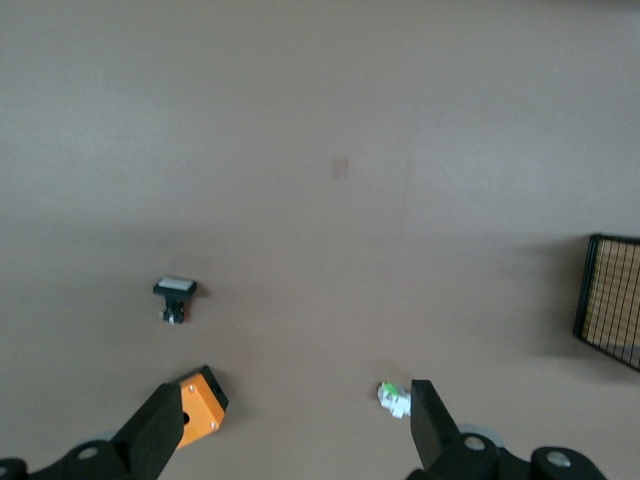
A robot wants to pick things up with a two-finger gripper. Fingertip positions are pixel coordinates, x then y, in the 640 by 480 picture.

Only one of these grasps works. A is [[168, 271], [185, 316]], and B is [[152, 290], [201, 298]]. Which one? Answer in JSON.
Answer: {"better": "B", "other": "slips"}

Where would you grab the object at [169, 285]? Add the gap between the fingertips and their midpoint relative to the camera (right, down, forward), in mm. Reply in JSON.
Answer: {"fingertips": [[149, 296], [209, 289]], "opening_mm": 86, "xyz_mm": [-202, 69, 543]}

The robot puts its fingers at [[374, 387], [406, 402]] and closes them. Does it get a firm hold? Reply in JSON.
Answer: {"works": true}

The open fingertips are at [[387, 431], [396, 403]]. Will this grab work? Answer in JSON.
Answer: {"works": false, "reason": "finger_hits_object"}

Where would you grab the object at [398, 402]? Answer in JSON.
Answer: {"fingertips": [[383, 409], [397, 379]]}

